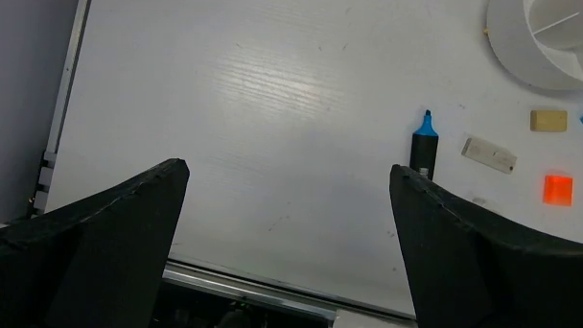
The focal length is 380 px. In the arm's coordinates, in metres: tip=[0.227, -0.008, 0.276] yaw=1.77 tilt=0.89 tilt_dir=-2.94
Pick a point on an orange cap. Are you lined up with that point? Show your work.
Orange cap: pixel (557, 186)
Going straight down, the gripper lands at: (298, 145)
Error right in the image ≈ 0.280 m
Error up in the image ≈ -0.041 m
Image right, in the arm's axes = (cos(yaw), sin(yaw)) = (cos(1.77), sin(1.77)) = (-0.198, 0.980)
Image up, in the arm's axes = (-sin(yaw), cos(yaw)) = (-0.980, -0.198)
Move = error right × image right + error up × image up = 0.280 × (-0.198, 0.980) + (-0.041) × (-0.980, -0.198) = (-0.015, 0.283) m
Target = tip + move = (0.227, -0.008) + (-0.015, 0.283) = (0.212, 0.275) m
Length of the move = √((-0.015)² + 0.283²) = 0.283 m
Lined up (within 0.02 m)? 0.283 ≥ 0.02, so no
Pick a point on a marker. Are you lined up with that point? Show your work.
Marker: pixel (426, 138)
Going straight down, the gripper lands at: (298, 145)
Error right in the image ≈ 0.136 m
Error up in the image ≈ 0.009 m
Image right, in the arm's axes = (cos(yaw), sin(yaw)) = (cos(1.77), sin(1.77)) = (-0.198, 0.980)
Image up, in the arm's axes = (-sin(yaw), cos(yaw)) = (-0.980, -0.198)
Move = error right × image right + error up × image up = 0.136 × (-0.198, 0.980) + 0.009 × (-0.980, -0.198) = (-0.036, 0.131) m
Target = tip + move = (0.227, -0.008) + (-0.036, 0.131) = (0.191, 0.123) m
Length of the move = √((-0.036)² + 0.131²) = 0.136 m
Lined up (within 0.02 m)? 0.136 ≥ 0.02, so no
